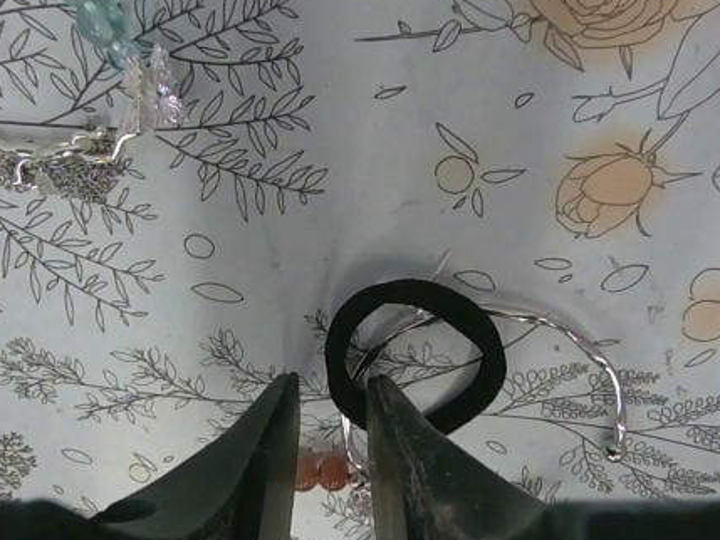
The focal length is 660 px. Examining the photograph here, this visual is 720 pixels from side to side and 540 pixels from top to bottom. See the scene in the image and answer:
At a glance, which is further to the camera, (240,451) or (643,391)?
(643,391)

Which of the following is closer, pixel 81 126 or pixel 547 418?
pixel 81 126

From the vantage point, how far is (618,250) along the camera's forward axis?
5.40 inches

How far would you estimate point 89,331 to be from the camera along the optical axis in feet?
0.490

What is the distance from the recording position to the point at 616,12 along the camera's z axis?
0.392 ft

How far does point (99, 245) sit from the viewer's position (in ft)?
0.461

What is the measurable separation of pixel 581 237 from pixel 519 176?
0.061 ft

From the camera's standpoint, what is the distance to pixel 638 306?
0.465 ft

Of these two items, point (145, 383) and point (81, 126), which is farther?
point (145, 383)

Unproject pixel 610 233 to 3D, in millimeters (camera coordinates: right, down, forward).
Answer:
(51, -7, 136)

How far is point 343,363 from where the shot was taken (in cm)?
14.6

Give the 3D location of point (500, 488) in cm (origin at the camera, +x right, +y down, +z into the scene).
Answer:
(1.8, 2.7, 8.1)

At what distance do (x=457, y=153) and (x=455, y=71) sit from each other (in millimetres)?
15

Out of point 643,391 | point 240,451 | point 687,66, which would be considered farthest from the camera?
point 643,391

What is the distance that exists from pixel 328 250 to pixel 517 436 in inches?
2.55

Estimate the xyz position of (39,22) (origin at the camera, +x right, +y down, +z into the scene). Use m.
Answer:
(-0.060, -0.047, 0.123)

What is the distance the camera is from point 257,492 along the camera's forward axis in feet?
0.268

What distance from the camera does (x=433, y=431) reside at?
0.105m

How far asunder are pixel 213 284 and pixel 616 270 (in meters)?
0.086

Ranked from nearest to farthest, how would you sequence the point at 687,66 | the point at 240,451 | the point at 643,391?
the point at 240,451, the point at 687,66, the point at 643,391

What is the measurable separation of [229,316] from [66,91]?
5.6 centimetres

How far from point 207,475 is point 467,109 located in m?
0.082

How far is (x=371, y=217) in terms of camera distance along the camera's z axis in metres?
0.136
